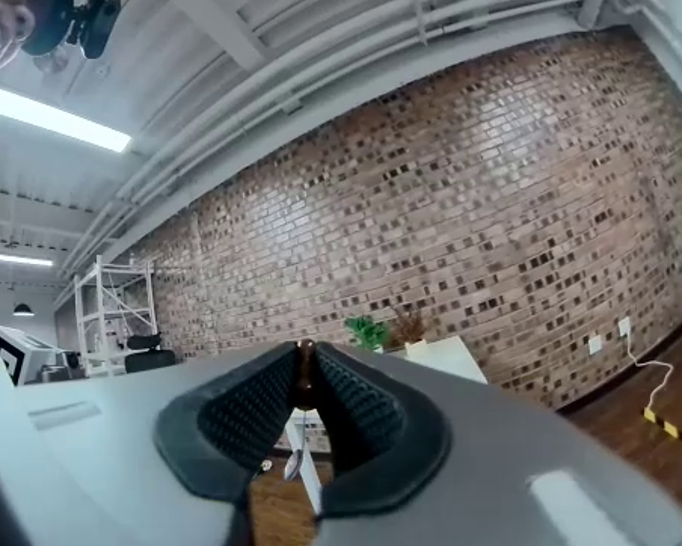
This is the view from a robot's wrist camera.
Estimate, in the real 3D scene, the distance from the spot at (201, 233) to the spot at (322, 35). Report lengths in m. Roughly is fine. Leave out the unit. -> 1.8
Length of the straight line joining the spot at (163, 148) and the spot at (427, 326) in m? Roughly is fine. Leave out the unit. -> 2.2
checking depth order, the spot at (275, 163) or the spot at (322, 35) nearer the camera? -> spot at (322, 35)
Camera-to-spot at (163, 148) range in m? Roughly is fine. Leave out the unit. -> 1.3
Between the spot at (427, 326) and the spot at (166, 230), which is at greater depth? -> spot at (166, 230)
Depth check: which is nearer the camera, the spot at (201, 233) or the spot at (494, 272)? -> spot at (494, 272)
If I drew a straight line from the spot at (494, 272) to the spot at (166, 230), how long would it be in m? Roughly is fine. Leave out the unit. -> 2.9
